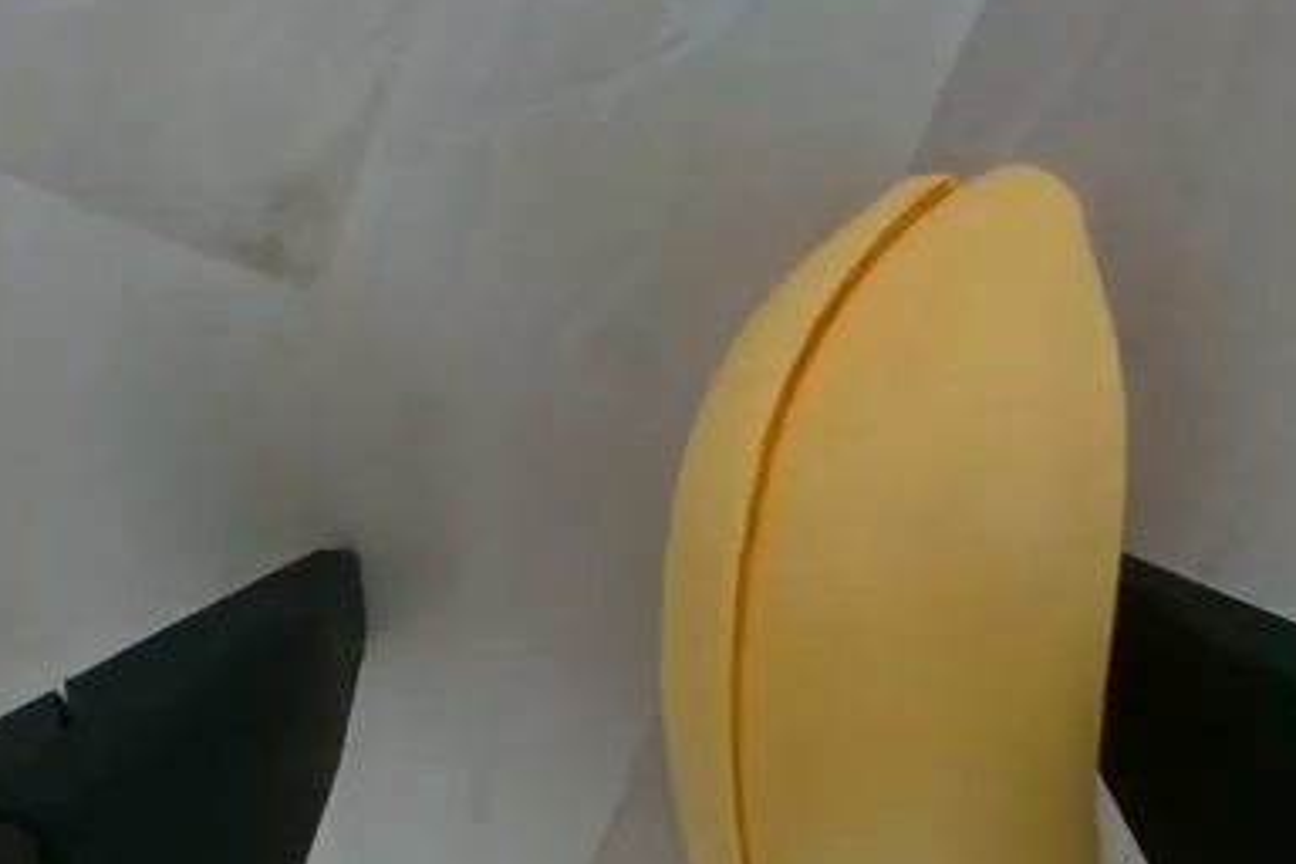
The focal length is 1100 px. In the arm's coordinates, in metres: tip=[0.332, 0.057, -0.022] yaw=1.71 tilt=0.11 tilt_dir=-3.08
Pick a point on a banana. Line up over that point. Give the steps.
Banana: pixel (899, 609)
Where the gripper would land: (717, 606)
Error right in the picture ≈ 0.011 m
Error up in the picture ≈ 0.013 m
Picture right, in the arm's axes = (cos(yaw), sin(yaw)) = (cos(1.71), sin(1.71)) = (-0.139, 0.990)
Picture up, in the arm's axes = (-sin(yaw), cos(yaw)) = (-0.990, -0.139)
Move = error right · picture right + error up · picture up = 0.011 · (-0.139, 0.990) + 0.013 · (-0.990, -0.139) = (-0.014, 0.009) m
Target = tip + move = (0.332, 0.057) + (-0.014, 0.009) = (0.318, 0.066) m
Distance to move = √((-0.014)² + 0.009²) = 0.017 m
Already lined up (within 0.02 m)? 0.017 < 0.02, so yes
